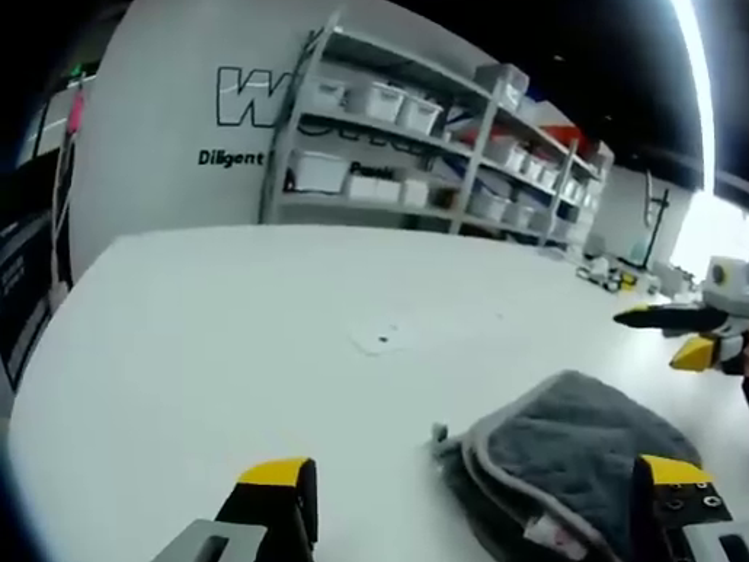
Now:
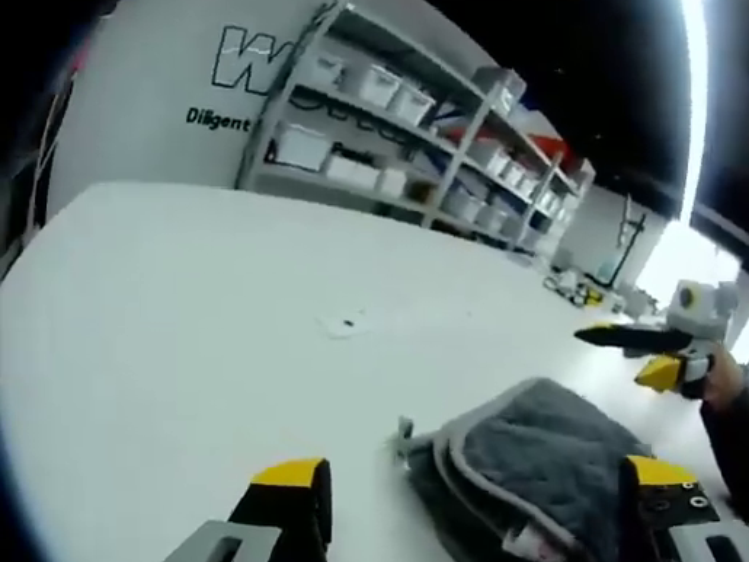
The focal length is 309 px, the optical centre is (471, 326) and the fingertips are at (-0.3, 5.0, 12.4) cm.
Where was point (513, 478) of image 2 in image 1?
[531, 471]
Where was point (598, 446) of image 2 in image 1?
[623, 433]
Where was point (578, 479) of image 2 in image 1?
[598, 469]
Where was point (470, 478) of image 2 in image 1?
[492, 473]
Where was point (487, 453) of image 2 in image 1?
[511, 449]
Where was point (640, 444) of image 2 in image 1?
[671, 428]
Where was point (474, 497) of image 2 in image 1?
[497, 490]
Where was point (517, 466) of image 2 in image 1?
[534, 459]
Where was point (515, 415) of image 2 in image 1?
[538, 412]
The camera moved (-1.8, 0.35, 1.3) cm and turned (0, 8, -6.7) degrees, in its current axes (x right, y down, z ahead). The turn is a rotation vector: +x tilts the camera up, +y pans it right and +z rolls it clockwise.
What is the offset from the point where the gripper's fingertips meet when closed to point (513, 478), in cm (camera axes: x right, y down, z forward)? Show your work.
In image 1: (531, 471)
Lens distortion: noticeable, but triangulation still works here
Corrected for the turn = (531, 471) rotated by (0, -8, 6.7) degrees = (470, 473)
Disparity in x = 470 - 513 = -43 px
Pixels from centre = 470 - 471 = -1 px
Depth = (focal length * move right - pixels from centre * move ahead) / disparity = (309 * (-1.8) - (-1) * 1.3) / (-43) = (-556.2 - (-1.3)) / (-43) = -554.9 / (-43) = 12.9 cm
Right of the camera: about 2.0 cm
Down from the camera: about 7.0 cm
From the fingertips = (right, down, depth) - fingertips = (2.0, 7.0, 12.9) - (-0.3, 5.0, 12.4) = (2.3, 2.0, 0.5) cm
Would closing now pinch that exact spot? no
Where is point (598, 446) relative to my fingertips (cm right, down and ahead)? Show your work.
In image 1: (623, 433)
Lens distortion: too large to triangulate
Depth: about 19.9 cm
Right of the camera: about 9.3 cm
Down from the camera: about 8.7 cm
From the fingertips = (right, down, depth) - fingertips = (9.3, 8.7, 19.9) - (-0.3, 5.0, 12.4) = (9.6, 3.7, 7.5) cm
Would closing now pinch that exact spot? no
